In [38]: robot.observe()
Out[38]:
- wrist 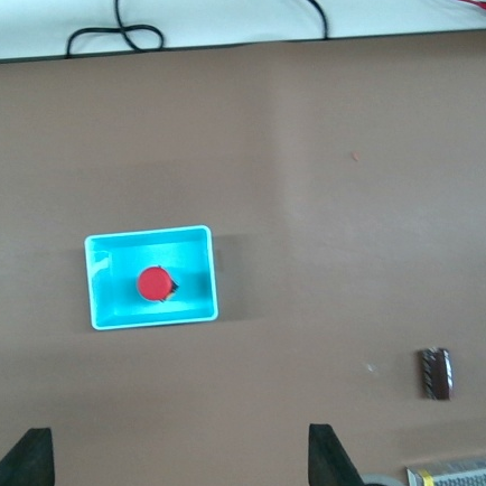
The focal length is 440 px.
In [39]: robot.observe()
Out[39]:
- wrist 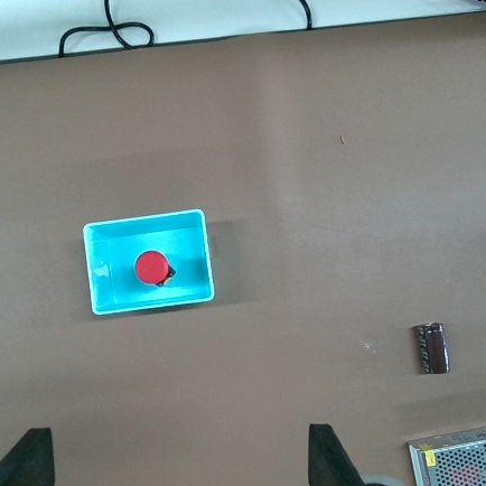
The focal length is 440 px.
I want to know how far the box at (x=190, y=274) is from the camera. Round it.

about 23 in

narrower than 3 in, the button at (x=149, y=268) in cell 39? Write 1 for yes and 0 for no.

1

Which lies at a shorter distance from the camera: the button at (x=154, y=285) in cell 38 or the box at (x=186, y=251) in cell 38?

the button

